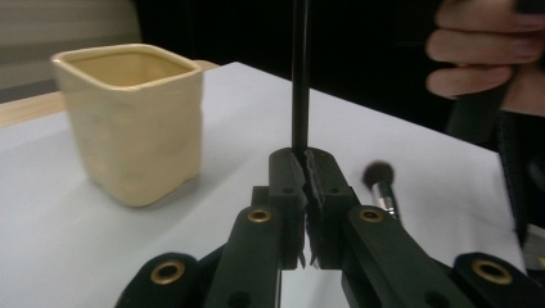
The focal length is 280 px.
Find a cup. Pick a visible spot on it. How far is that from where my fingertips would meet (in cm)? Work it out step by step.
Where the fingertips would meet: at (296, 172), depth ≈ 11.4 cm
Cup: at (129, 163), depth ≈ 20.1 cm
Ahead = object depth − fingertip depth = 20.1 − 11.4 = 8.7 cm
Right of the fingertips ≈ -11.3 cm
Down from the fingertips ≈ -0.1 cm
Distance = √(ahead² + right² + down²) = √(8.7² + (-11.3)² + (-0.1)²) = 14.3 cm
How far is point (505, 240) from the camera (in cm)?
27.4
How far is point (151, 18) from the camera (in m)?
1.197
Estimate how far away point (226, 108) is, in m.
0.411
